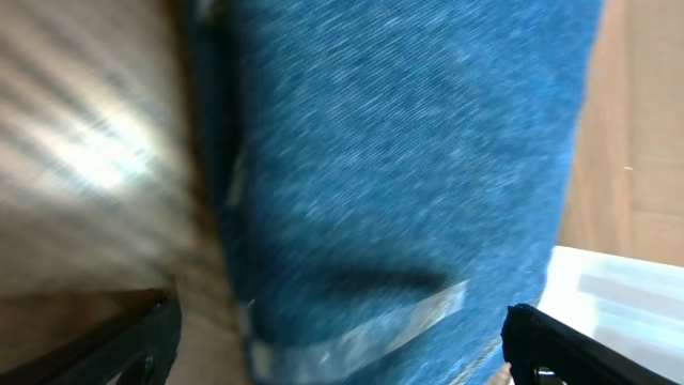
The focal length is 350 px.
Input: What's the distance to the spot at (324, 168) from the camera position?
A) 3.5 cm B) 7.4 cm C) 1.7 cm D) 0.8 cm
Output: B
Input: What's the distance to the spot at (324, 328) from the camera position?
A) 37.7 cm B) 4.0 cm C) 17.8 cm D) 8.4 cm
Output: D
Input: Tell which is farther away: the spot at (84, 304) or the spot at (581, 152).
A) the spot at (84, 304) B) the spot at (581, 152)
Output: B
